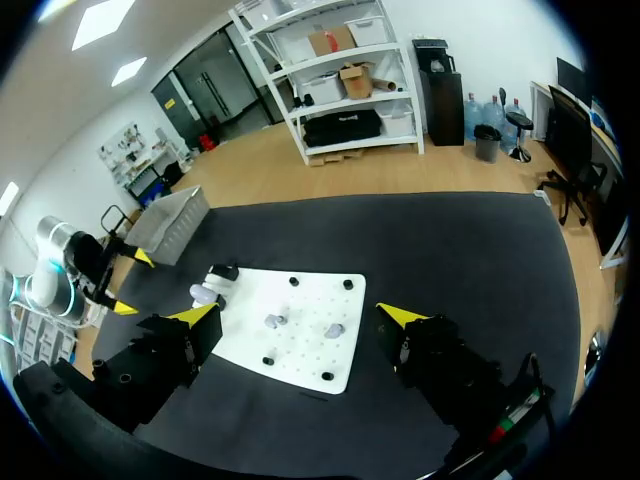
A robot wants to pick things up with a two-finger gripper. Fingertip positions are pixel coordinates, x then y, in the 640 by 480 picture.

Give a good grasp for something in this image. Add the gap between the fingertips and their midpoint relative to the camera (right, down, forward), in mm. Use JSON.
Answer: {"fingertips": [[272, 312], [281, 335]], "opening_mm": 38, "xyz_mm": [-40, 122, 267]}

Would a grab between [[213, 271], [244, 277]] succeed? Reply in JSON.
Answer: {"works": true}

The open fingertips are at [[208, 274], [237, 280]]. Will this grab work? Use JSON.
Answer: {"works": false, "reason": "slips"}

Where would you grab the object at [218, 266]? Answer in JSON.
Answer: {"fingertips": [[223, 285], [231, 264]]}

